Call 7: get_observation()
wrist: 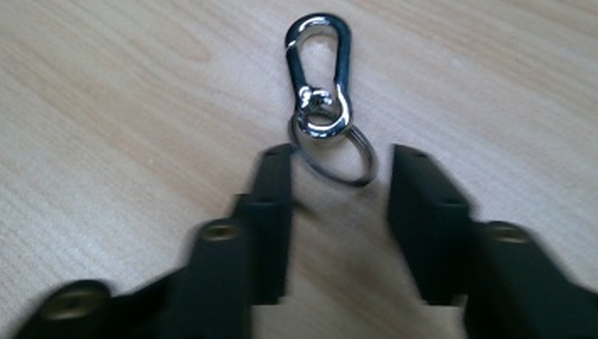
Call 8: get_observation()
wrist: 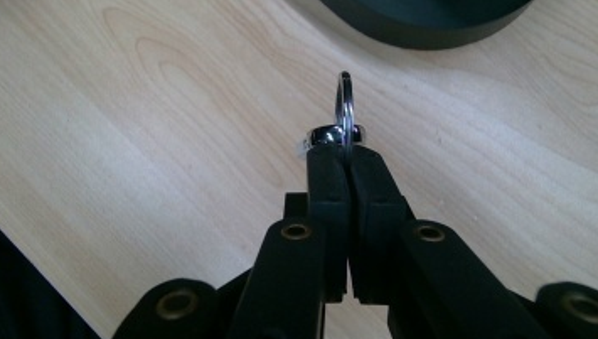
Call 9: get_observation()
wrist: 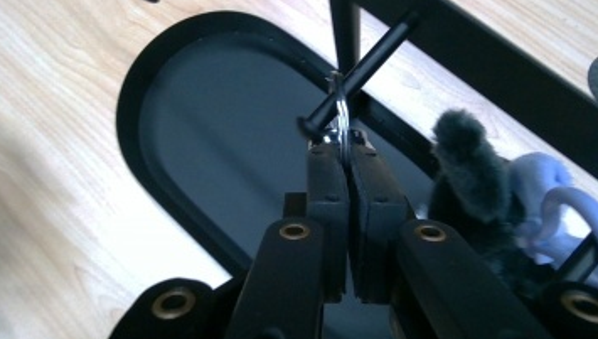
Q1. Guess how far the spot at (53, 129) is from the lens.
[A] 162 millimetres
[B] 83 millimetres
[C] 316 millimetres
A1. C

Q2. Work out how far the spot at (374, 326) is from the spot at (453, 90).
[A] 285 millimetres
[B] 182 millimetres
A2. B

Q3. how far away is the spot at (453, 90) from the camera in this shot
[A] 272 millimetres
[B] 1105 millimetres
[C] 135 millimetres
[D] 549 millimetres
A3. A

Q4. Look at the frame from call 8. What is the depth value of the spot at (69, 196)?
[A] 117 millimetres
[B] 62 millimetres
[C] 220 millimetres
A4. C

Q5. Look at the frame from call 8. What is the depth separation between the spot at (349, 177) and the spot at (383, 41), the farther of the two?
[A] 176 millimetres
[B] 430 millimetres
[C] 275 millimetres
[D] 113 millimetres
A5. D

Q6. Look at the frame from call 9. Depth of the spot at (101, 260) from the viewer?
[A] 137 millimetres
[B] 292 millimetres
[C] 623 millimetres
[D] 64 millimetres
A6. B

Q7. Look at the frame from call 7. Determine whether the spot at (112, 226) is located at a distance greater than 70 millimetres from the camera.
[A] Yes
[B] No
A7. A

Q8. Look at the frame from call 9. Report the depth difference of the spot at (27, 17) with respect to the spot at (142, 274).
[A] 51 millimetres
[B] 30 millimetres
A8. A

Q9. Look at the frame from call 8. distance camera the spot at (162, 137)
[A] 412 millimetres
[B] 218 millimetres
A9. B

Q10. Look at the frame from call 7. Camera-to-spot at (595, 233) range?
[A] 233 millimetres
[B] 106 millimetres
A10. B

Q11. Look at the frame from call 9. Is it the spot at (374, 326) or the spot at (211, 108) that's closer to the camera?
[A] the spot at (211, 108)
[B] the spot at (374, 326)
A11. B

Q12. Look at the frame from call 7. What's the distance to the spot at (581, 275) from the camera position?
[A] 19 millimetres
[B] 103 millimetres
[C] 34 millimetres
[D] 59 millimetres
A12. B

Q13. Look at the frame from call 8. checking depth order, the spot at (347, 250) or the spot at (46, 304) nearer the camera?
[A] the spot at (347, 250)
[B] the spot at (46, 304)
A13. A

